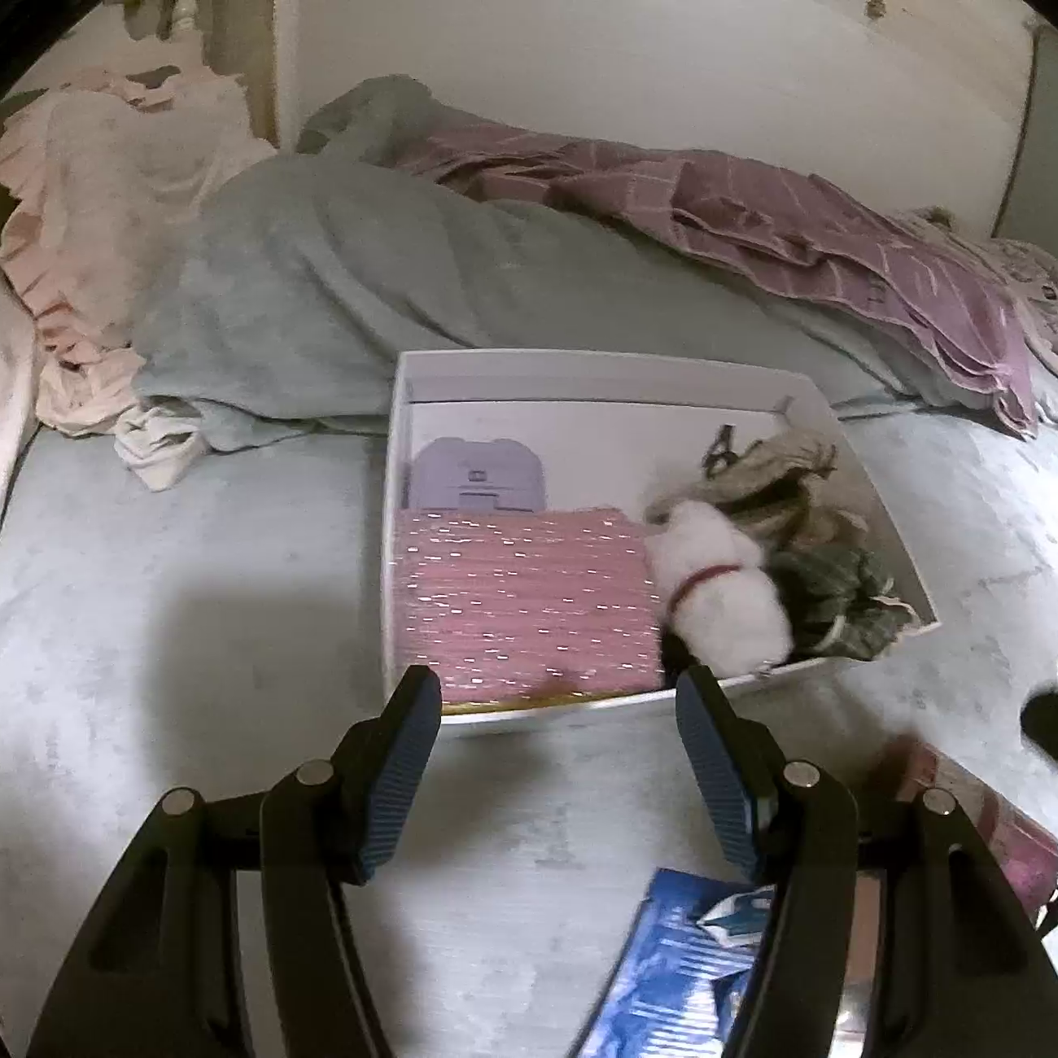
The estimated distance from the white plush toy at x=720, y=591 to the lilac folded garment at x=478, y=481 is 4.6 inches.
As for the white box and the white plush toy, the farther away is the white box.
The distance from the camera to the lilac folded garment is 8.9 inches.
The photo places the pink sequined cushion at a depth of 7.2 inches.
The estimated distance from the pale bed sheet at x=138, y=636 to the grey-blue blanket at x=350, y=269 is 9.1 inches.
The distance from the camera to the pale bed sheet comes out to 7.5 inches.
